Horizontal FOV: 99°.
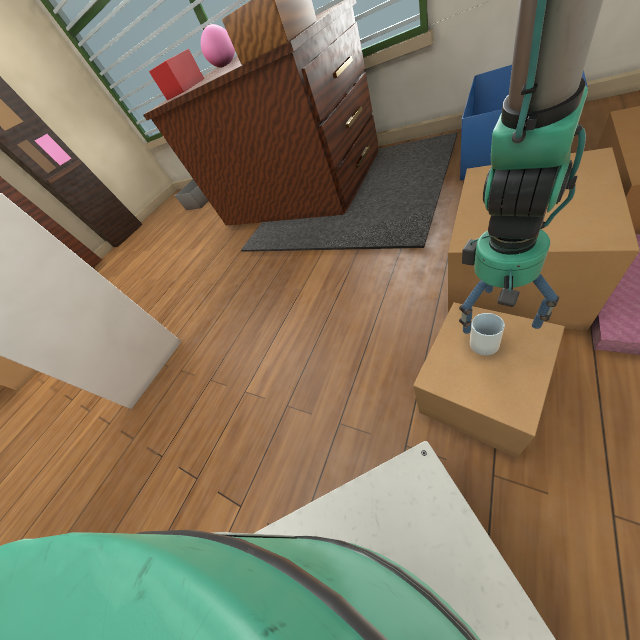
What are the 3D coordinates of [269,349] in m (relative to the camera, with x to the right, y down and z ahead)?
(-0.250, 0.146, 1.343)

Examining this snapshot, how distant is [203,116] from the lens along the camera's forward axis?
5.340 ft

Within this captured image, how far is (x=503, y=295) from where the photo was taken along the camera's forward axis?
1.390 feet

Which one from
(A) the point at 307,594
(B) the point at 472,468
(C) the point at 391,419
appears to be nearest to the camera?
(A) the point at 307,594

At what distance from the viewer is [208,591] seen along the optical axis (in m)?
0.069

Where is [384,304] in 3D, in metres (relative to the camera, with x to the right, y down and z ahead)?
(0.299, -0.072, 1.261)

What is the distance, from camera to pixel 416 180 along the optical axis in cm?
175.7

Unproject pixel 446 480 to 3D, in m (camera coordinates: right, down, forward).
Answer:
(0.247, 0.313, 0.530)

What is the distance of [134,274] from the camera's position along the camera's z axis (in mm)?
2495

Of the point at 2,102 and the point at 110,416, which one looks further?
the point at 2,102

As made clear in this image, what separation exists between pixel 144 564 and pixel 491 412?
0.762m

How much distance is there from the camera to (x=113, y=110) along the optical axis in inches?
122.27

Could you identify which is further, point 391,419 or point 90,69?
point 90,69

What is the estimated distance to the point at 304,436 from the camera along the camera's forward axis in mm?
1014

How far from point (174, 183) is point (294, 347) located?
360.7cm

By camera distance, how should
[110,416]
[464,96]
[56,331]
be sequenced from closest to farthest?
[56,331], [110,416], [464,96]

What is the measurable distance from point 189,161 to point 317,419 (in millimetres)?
2003

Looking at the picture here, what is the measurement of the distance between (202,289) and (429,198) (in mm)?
1584

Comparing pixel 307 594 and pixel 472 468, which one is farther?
pixel 472 468

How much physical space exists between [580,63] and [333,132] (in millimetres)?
1551

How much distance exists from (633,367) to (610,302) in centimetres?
20.8

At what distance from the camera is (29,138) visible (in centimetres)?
246.2

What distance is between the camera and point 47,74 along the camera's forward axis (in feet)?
8.631
